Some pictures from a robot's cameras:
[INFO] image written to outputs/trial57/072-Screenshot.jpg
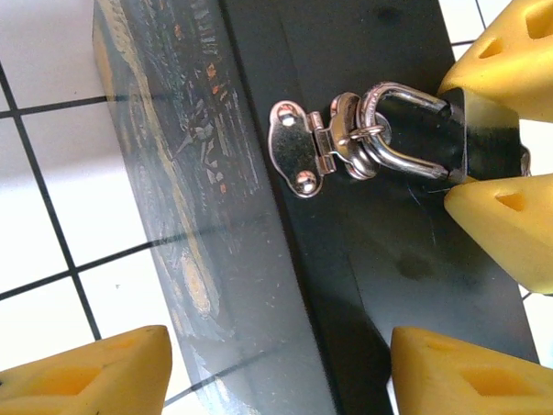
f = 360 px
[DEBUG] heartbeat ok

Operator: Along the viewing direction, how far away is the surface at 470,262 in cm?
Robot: 11.4
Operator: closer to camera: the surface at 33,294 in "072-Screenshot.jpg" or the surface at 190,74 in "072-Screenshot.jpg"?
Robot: surface at 190,74 in "072-Screenshot.jpg"
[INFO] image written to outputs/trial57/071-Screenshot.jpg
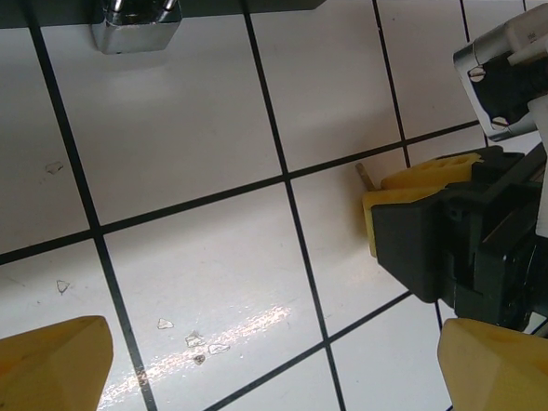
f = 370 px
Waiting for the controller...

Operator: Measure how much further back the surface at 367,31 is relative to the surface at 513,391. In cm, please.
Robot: 17.0
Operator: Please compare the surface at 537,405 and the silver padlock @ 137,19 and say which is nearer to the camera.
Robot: surface at 537,405
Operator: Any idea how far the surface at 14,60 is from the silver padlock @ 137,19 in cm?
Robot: 5.3
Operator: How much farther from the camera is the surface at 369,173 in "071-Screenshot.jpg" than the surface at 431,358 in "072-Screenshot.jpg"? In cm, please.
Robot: 16.4
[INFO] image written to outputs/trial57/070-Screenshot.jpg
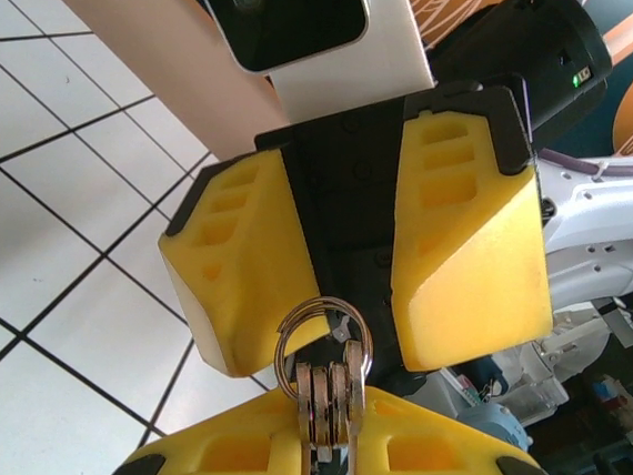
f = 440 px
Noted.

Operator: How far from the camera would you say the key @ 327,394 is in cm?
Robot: 6.8
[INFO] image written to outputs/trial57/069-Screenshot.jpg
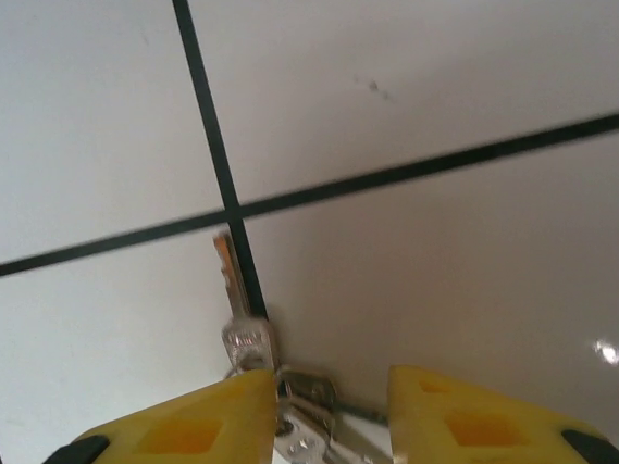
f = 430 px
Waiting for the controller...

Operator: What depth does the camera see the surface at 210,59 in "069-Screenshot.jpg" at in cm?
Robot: 10.1
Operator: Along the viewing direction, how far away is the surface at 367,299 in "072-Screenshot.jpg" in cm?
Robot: 8.9
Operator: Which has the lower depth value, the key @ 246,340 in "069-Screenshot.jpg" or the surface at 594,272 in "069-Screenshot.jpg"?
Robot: surface at 594,272 in "069-Screenshot.jpg"
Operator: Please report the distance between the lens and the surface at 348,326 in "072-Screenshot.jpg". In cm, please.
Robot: 8.5
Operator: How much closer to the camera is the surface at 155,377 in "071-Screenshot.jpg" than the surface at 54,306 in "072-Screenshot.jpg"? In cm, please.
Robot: 4.2
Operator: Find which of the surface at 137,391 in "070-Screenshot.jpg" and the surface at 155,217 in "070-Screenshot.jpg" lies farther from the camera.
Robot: surface at 155,217 in "070-Screenshot.jpg"
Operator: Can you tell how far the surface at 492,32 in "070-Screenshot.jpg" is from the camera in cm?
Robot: 18.8
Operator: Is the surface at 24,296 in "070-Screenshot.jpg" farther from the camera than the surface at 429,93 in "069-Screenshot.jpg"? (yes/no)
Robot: yes
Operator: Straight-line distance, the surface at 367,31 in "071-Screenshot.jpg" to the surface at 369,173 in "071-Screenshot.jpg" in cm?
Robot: 9.3
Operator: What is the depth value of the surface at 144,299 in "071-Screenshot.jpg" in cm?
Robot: 16.5
